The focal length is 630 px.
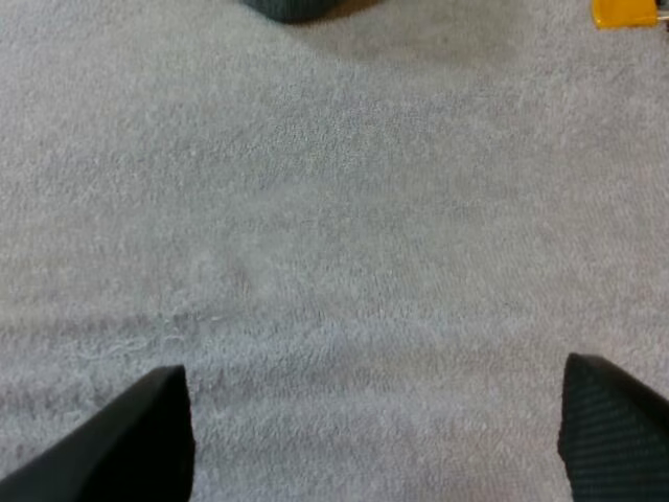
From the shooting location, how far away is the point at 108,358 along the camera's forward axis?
0.313m

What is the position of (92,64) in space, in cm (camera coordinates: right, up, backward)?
(-17.0, 13.4, -43.8)

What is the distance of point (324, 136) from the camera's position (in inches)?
14.38

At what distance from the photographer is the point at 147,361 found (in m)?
0.308

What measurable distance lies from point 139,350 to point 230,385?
0.174 feet

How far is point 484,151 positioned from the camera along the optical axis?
0.339 metres

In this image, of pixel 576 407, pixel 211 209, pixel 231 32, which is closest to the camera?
pixel 576 407

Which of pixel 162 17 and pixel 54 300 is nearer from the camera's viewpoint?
pixel 54 300

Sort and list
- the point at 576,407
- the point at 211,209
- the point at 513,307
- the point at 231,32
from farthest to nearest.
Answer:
the point at 231,32 > the point at 211,209 > the point at 513,307 > the point at 576,407

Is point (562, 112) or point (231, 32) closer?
point (562, 112)

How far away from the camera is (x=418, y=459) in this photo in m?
0.260

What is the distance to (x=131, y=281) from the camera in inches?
13.20

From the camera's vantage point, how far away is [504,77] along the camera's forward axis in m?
0.363

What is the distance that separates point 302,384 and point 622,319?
0.143 m

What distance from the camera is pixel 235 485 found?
0.880 feet

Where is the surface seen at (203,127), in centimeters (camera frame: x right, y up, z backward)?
(-8.4, 8.1, -38.7)

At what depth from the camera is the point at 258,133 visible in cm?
37.6

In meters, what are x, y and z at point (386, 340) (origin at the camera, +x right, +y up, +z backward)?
(0.020, -0.036, -0.292)

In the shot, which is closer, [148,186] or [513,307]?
[513,307]

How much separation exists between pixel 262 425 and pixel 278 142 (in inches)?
6.54

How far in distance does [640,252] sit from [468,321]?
0.085 meters

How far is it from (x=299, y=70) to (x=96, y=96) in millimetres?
136

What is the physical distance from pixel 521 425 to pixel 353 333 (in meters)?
0.083
